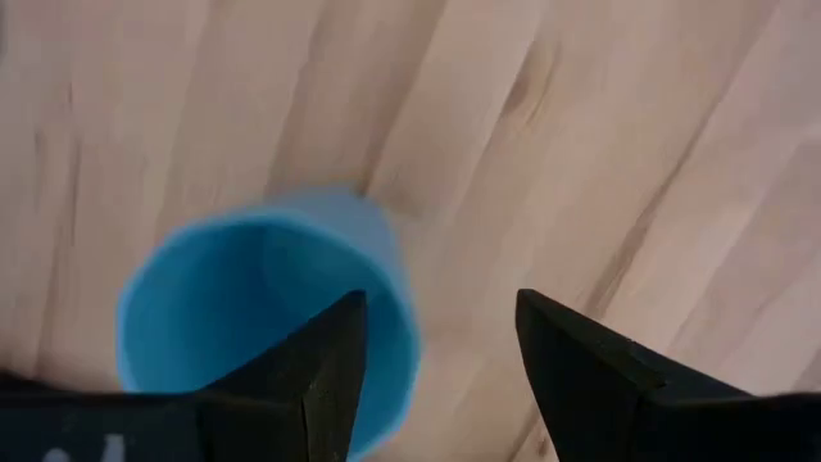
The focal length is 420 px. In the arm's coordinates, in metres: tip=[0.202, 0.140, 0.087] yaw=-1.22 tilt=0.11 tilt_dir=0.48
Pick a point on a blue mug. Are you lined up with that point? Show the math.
Blue mug: pixel (263, 315)
Where the gripper would land: (432, 221)
Gap right in the picture ≈ -0.082 m
Gap up in the picture ≈ -0.043 m
Picture right, in the arm's axes = (cos(yaw), sin(yaw)) = (cos(-1.22), sin(-1.22)) = (0.344, -0.939)
Picture up, in the arm's axes = (-sin(yaw), cos(yaw)) = (0.939, 0.344)
Move = gap right × picture right + gap up × picture up = -0.082 × (0.344, -0.939) + (-0.043) × (0.939, 0.344) = (-0.069, 0.062) m
Target = tip + move = (0.202, 0.140) + (-0.069, 0.062) = (0.133, 0.202) m
Distance to move = √((-0.069)² + 0.062²) = 0.093 m
Lined up (within 0.02 m)? 0.093 ≥ 0.02, so no
